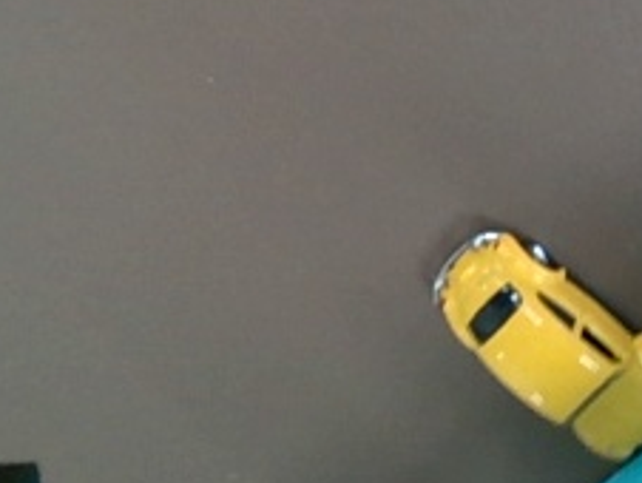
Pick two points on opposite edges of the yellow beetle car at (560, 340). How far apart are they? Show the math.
Physical size ~ 4.7 cm
Edge pixels: (518, 393), (595, 298)
Size in the image = sqrt((595 - 518)**2 + (393 - 298)**2) = 122 px
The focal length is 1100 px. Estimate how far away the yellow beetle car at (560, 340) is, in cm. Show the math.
Depth = focal length * physical size / size in the image = 1100 * 4.7 / 122 = 42.4 cm
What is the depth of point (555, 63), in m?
0.422
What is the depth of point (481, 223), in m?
0.443
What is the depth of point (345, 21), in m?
0.429
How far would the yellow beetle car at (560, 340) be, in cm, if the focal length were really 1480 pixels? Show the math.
Depth = focal length * physical size / size in the image = 1480 * 4.7 / 122 = 57.0 cm
